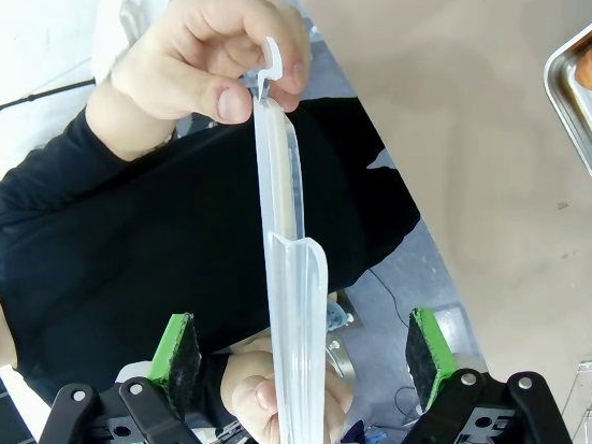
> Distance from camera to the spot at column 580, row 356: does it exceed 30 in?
no
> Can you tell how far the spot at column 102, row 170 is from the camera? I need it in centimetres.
Roughly 41.5 cm.
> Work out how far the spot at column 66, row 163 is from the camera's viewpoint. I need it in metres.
Depth: 0.403 m.
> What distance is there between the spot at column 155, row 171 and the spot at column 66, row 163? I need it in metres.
roughly 0.124 m
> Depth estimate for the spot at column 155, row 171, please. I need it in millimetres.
Approximately 493 mm.
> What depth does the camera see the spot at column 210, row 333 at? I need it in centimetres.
Approximately 50.3 cm.
